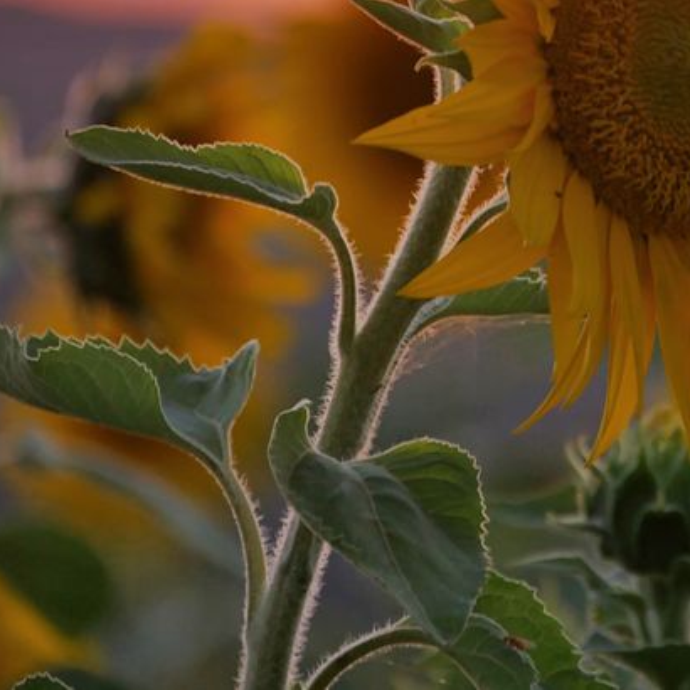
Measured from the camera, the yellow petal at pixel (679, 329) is 973 millimeters away.
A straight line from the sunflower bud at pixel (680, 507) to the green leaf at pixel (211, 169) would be 184 millimeters long.
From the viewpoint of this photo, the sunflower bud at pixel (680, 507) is 1002 millimeters away.
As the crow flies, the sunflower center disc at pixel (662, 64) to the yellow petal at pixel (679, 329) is 74 millimeters.
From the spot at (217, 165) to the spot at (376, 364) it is 65 millimeters.
